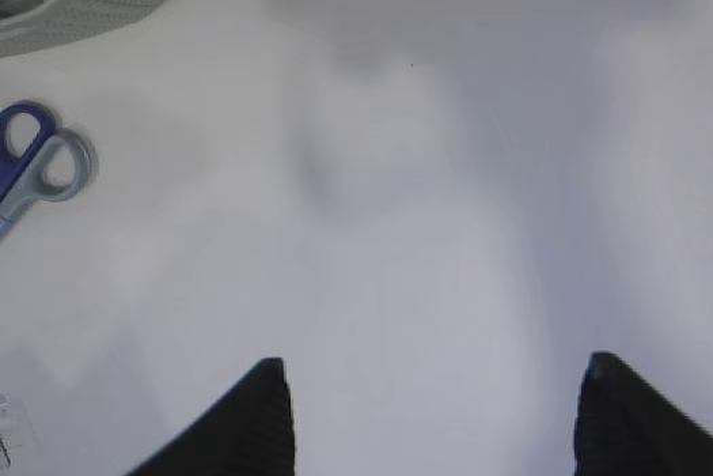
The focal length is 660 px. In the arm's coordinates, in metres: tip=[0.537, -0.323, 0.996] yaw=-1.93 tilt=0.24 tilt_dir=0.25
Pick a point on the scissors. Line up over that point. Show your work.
Scissors: at (25, 185)
Spot straight below the gripper: (480, 191)
Offset right in the image ≈ -0.222 m
Offset up in the image ≈ -0.001 m
Image right, in the arm's axes = (cos(yaw), sin(yaw)) = (cos(-1.93), sin(-1.93)) = (-0.352, -0.936)
Image up, in the arm's axes = (-sin(yaw), cos(yaw)) = (0.936, -0.352)
Move = offset right × image right + offset up × image up = -0.222 × (-0.352, -0.936) + (-0.001) × (0.936, -0.352) = (0.077, 0.208) m
Target = tip + move = (0.537, -0.323) + (0.077, 0.208) = (0.614, -0.115) m
Distance to move = √(0.077² + 0.208²) = 0.222 m
Lined up to begin with (within 0.02 m)? 0.222 ≥ 0.02, so no
